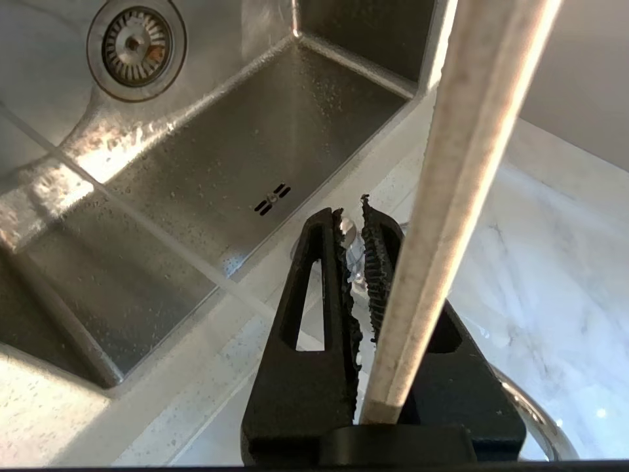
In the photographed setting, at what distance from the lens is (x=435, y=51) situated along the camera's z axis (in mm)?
515

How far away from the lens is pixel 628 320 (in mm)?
520

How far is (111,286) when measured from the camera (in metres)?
0.43

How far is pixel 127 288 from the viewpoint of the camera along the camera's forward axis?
1.426 ft

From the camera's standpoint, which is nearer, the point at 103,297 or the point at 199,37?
the point at 103,297

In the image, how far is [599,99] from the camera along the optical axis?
0.61m

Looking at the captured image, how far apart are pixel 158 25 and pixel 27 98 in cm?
15.3

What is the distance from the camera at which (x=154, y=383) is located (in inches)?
16.10

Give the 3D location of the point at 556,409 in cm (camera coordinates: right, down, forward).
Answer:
(26.9, 19.2, 46.5)

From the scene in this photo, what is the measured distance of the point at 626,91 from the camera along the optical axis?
0.58 metres

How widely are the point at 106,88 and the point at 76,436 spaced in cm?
33.7

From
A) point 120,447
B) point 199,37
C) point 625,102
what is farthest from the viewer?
point 625,102

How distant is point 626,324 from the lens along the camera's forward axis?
51.8 cm

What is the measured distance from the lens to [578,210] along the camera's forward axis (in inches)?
23.86

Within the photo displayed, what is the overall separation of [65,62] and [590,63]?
65.5 centimetres

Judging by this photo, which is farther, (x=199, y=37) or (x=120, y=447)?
(x=199, y=37)

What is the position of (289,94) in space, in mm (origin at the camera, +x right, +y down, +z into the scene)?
(-35, -192, 568)

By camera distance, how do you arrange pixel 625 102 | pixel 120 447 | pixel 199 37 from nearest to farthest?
1. pixel 120 447
2. pixel 199 37
3. pixel 625 102

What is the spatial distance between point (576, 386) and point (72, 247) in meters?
0.59

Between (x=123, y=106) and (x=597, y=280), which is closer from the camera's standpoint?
(x=123, y=106)

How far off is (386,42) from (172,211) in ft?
1.13

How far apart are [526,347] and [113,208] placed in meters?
0.51

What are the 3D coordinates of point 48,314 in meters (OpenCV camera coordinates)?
(-0.259, 0.076, 0.406)
